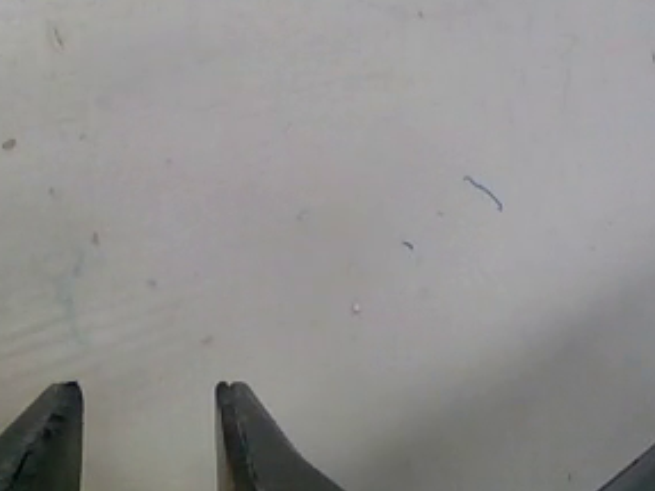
[INFO] pixel (211,208) depth (from camera): 9 in
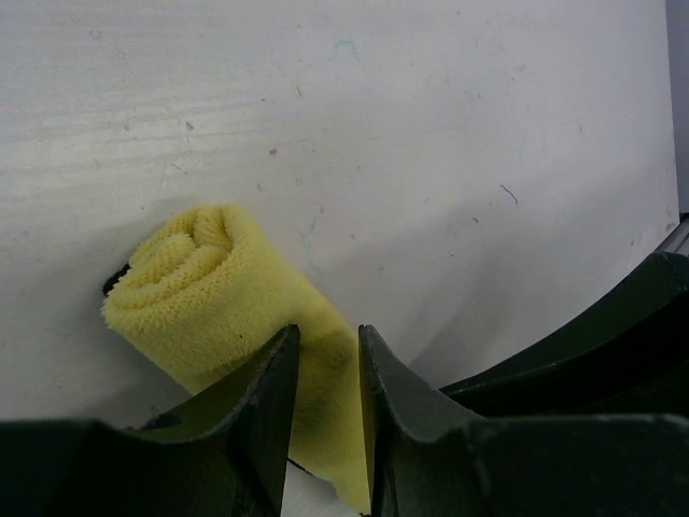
[INFO] pixel (218,24) depth (from camera): 6 in
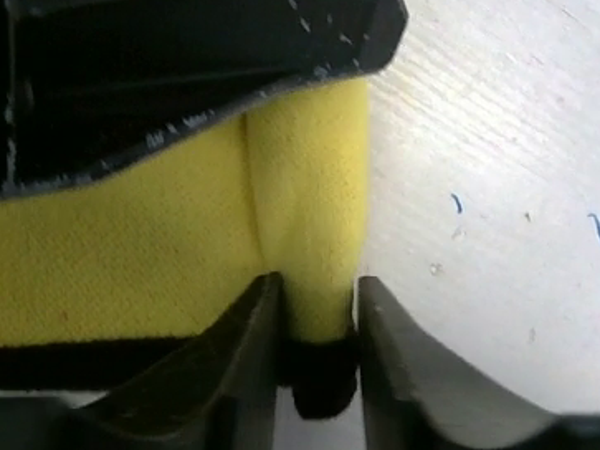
[INFO] pixel (534,131) depth (from camera): 6 in
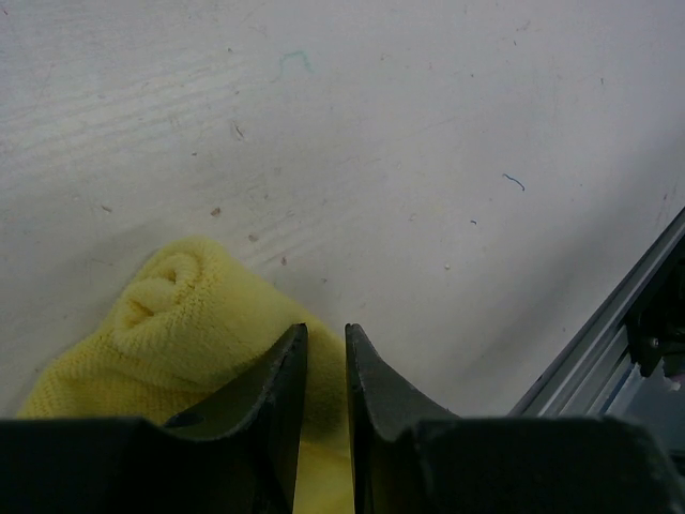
[INFO] pixel (271,48) depth (from camera): 6 in
